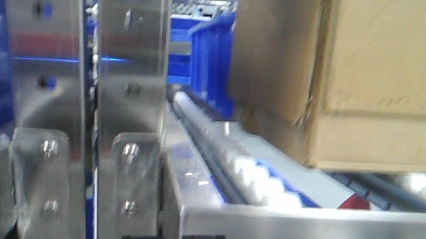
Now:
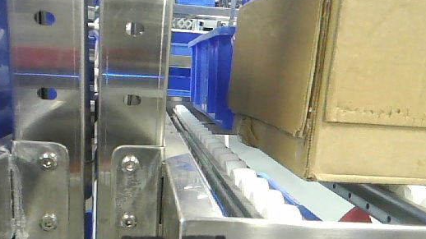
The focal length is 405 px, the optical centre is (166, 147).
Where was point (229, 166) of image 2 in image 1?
[229, 153]
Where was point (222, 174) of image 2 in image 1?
[222, 161]
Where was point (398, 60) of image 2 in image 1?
[398, 49]
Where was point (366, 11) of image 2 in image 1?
[367, 0]
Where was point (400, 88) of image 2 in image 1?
[400, 77]
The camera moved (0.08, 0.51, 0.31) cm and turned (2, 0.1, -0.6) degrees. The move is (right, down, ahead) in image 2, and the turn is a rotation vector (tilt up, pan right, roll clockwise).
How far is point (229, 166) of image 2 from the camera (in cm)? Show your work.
Same point in image 1: (229, 153)
Lens distortion: small
With the camera's turn undone = (229, 153) rotated by (-2, -0.1, 0.6) degrees = (228, 168)
Parallax in y = 168 − 166 = 2 px, too small to triangulate
Depth by eye ≈ 49.3 cm
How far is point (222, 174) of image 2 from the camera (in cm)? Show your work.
Same point in image 1: (222, 161)
Lens distortion: small
With the camera's turn undone = (222, 161) rotated by (-2, -0.1, 0.6) degrees = (221, 176)
Parallax in y = 176 − 174 = 2 px, too small to triangulate
Depth by eye ≈ 48.3 cm
